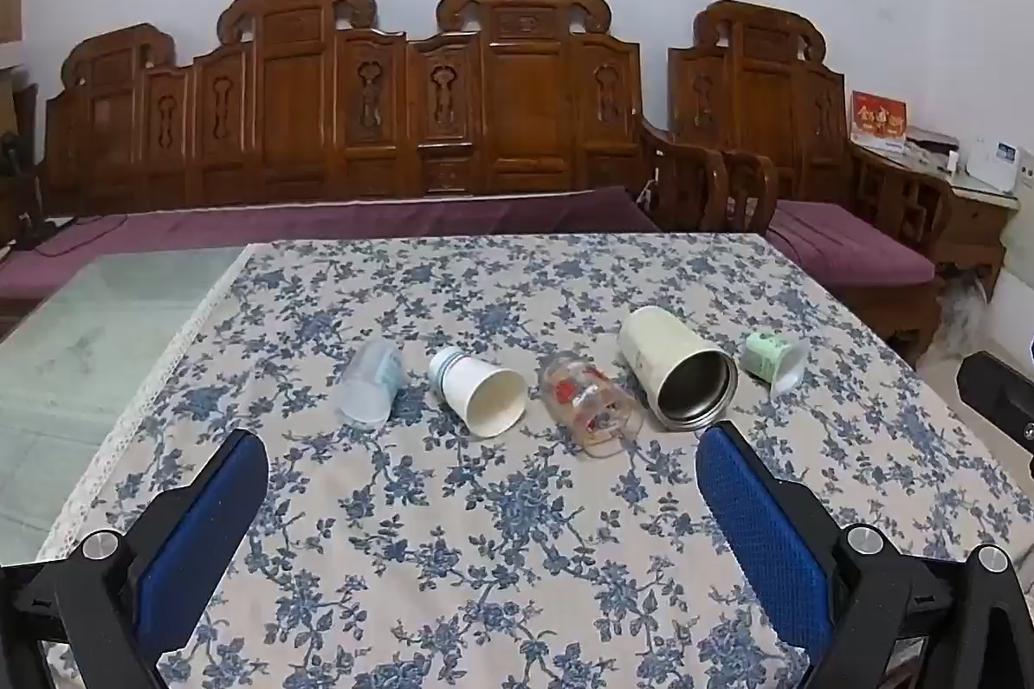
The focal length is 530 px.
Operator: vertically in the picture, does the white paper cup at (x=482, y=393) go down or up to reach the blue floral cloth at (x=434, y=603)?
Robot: down
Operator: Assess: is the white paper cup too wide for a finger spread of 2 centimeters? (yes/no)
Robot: yes
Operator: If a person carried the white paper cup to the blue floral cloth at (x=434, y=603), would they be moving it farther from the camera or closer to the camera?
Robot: closer
